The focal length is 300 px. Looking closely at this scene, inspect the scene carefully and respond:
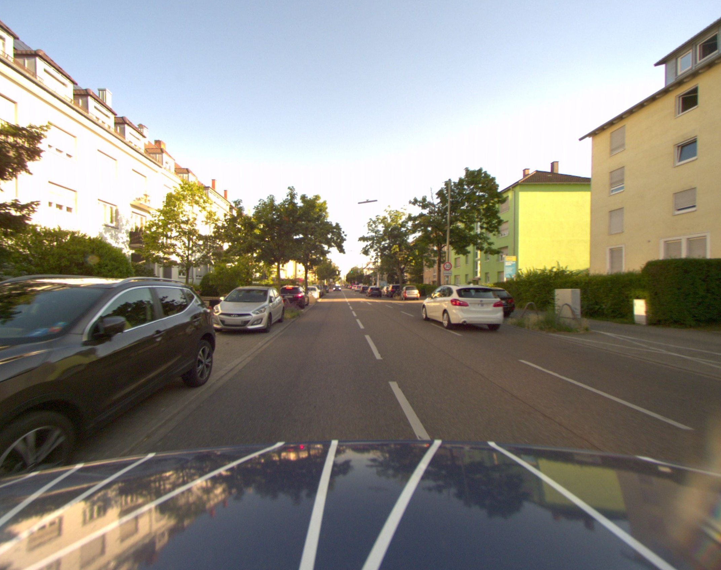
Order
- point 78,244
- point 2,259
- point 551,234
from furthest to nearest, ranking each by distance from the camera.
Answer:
point 551,234
point 78,244
point 2,259

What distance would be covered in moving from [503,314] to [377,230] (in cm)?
2926

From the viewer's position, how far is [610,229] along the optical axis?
22.5 meters

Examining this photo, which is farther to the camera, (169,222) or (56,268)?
(169,222)

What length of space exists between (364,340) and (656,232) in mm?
20636

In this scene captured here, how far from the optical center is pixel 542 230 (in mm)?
32773

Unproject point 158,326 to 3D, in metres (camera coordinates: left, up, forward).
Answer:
(2.52, -0.51, 3.55)

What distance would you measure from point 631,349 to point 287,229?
12031mm

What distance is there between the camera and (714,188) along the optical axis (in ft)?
54.9

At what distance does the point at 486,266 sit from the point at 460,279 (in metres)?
8.23

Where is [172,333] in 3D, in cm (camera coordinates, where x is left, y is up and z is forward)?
(240, -62, 367)

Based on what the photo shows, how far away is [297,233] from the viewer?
1332 centimetres

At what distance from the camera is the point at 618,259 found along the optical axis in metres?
22.2

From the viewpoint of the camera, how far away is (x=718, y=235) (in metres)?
16.6

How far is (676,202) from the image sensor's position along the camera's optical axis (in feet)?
60.6

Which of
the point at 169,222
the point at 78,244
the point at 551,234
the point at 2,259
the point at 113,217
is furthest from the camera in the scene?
the point at 551,234

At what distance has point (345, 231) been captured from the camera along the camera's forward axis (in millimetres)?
26988

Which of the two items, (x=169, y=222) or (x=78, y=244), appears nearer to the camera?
(x=78, y=244)

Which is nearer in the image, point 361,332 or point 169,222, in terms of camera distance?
point 361,332

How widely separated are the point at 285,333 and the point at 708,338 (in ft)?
41.0

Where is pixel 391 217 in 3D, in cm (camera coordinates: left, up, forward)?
(-333, 785, 3639)

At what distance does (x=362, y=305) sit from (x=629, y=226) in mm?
18020

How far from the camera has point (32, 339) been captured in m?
3.15
